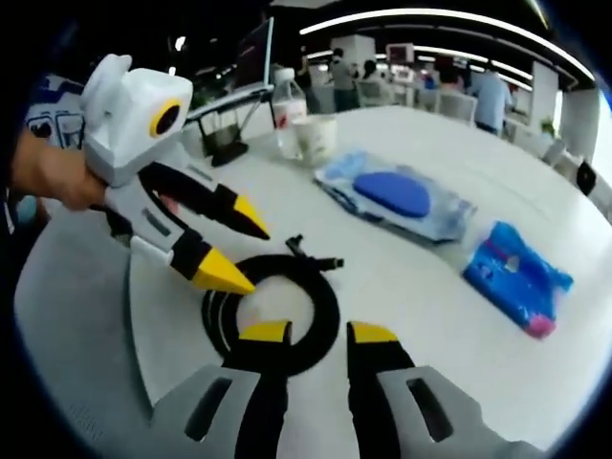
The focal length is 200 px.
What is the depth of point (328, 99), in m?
3.43
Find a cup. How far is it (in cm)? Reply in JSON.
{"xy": [316, 129], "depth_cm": 27.6}
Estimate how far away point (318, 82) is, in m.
3.59
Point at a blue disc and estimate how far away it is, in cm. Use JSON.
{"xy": [400, 193], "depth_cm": 23.3}
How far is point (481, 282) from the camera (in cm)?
13.3
